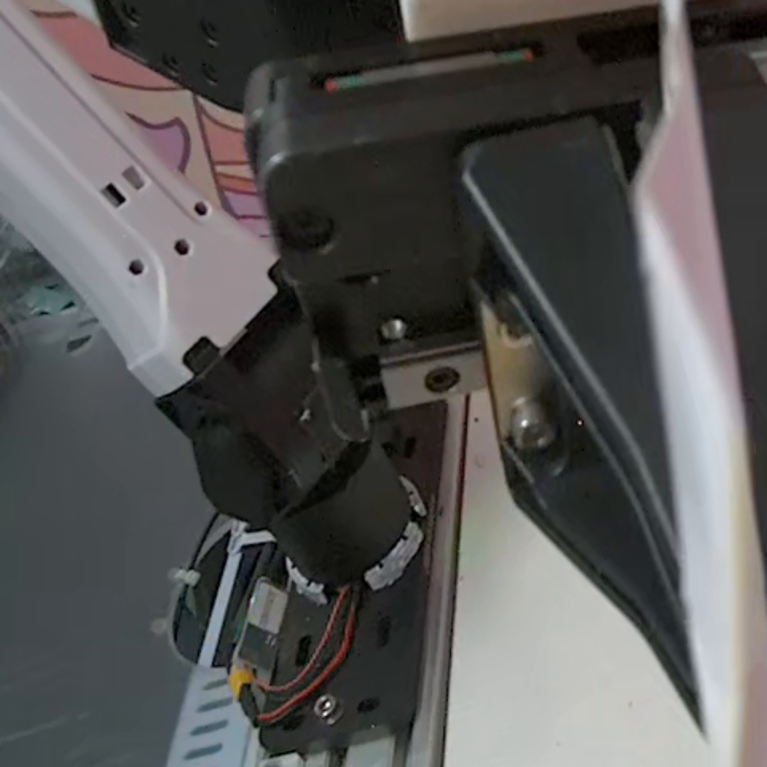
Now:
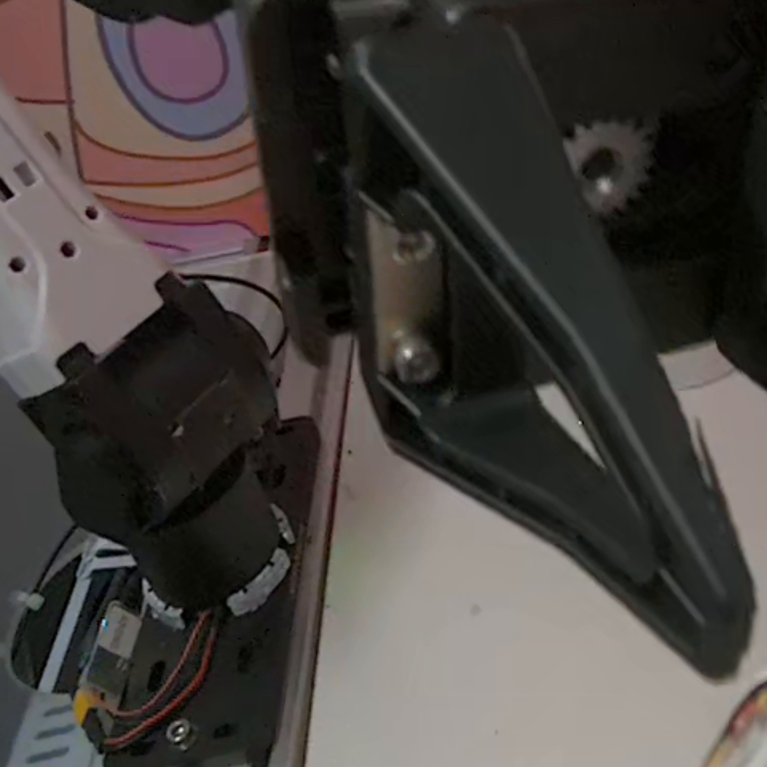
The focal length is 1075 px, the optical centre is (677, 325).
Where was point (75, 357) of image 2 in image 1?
[200, 352]
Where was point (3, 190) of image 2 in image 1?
[115, 195]
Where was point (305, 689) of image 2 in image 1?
[443, 662]
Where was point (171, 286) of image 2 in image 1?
[287, 274]
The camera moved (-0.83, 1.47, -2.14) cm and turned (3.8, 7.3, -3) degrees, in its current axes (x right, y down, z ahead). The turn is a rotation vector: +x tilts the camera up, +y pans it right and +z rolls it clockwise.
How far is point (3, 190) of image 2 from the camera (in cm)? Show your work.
In image 1: (115, 195)
Lens distortion: small, but non-square pixels can throw off triangulation
Depth by eye ≈ 40.1 cm
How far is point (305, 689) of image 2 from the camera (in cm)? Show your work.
In image 1: (443, 662)
Lens distortion: small, but non-square pixels can throw off triangulation
Depth by eye ≈ 47.8 cm
